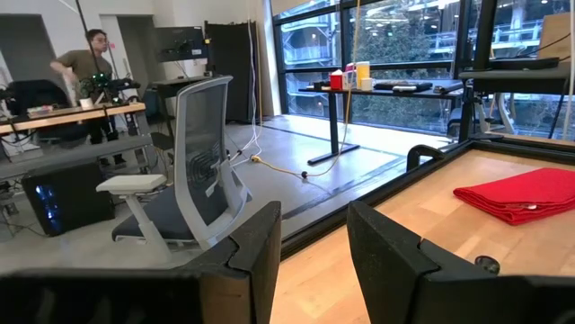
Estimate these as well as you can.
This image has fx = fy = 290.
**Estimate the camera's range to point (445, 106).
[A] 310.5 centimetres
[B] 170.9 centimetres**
[A] 310.5 centimetres

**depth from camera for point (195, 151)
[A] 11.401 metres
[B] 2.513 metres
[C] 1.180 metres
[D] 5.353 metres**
[C] 1.180 metres

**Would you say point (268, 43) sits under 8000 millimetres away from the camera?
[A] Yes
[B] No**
[A] Yes

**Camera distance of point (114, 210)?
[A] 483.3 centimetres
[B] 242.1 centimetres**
[B] 242.1 centimetres

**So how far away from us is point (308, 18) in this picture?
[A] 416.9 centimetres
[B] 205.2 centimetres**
[A] 416.9 centimetres

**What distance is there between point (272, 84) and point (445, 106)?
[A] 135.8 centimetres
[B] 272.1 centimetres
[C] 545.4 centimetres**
[B] 272.1 centimetres

